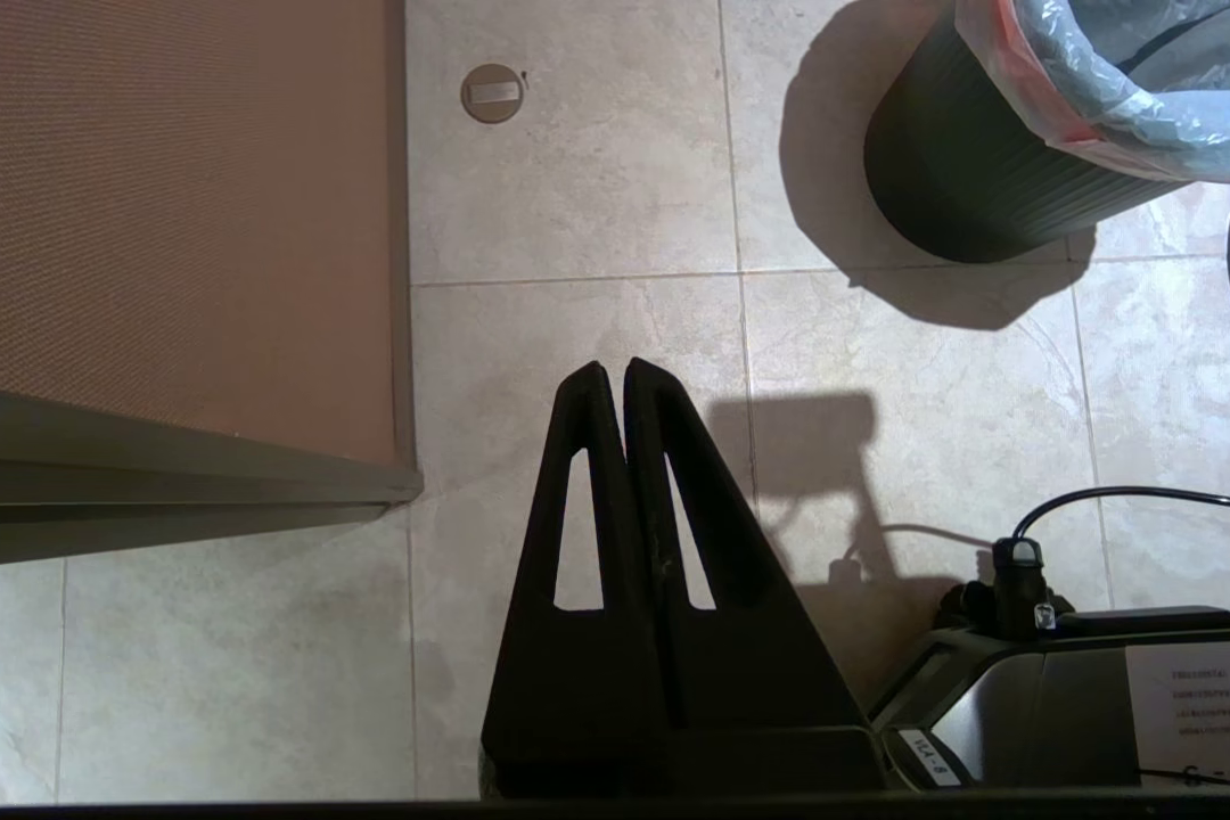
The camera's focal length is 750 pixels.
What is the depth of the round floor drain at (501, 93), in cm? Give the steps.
Physical span ≈ 5.9 cm
Edges: (461, 93), (523, 93)
Span in pixels = 523 - 461 = 62 px
Distance from the camera = focal length · physical span / span in pixels = 750 · 5.9 / 62 = 71.4 cm
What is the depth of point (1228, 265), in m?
0.681
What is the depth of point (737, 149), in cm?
70.2
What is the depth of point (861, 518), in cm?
66.2
